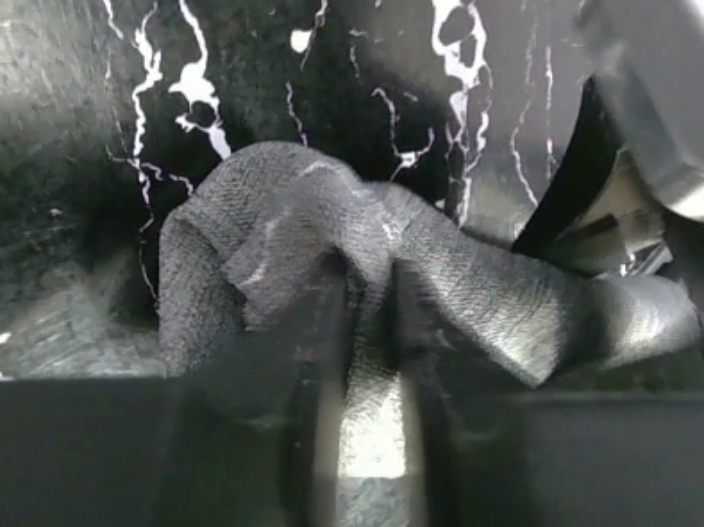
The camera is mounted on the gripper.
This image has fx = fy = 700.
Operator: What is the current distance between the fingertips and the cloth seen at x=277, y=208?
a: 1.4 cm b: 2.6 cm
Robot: b
